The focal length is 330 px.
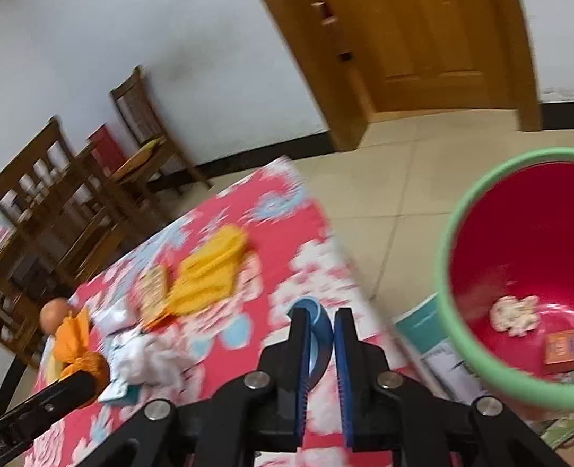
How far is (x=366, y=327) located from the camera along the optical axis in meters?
0.22

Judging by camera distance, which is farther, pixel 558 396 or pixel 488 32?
pixel 488 32

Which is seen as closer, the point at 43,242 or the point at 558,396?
the point at 558,396

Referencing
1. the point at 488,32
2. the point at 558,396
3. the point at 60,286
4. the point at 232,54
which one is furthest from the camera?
the point at 232,54

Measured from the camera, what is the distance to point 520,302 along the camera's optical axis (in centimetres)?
35.9

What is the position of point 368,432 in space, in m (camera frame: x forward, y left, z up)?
(0.065, -0.018, -0.047)

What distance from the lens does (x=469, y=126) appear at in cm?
123.2

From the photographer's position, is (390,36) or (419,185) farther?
(390,36)

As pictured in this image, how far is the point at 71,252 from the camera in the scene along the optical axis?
3.572ft

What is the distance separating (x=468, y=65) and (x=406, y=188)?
27.33 inches

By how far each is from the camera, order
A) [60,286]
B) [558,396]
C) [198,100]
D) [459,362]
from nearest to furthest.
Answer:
[558,396], [459,362], [60,286], [198,100]

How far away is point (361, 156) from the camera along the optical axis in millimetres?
1461

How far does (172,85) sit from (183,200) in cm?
78.7

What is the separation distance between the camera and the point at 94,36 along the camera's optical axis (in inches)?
60.93

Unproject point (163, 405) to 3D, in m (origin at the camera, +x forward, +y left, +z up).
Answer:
(0.070, 0.032, -0.042)

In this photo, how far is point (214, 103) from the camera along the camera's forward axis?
1670 mm

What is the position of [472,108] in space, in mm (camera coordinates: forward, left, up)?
(1311, -882, 611)

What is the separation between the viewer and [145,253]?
0.51 m

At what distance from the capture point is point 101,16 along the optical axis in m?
1.42

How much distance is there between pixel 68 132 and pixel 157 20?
172.2 centimetres

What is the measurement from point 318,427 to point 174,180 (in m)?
2.30

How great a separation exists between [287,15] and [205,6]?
42.9 centimetres

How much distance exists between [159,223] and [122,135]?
2.904 ft
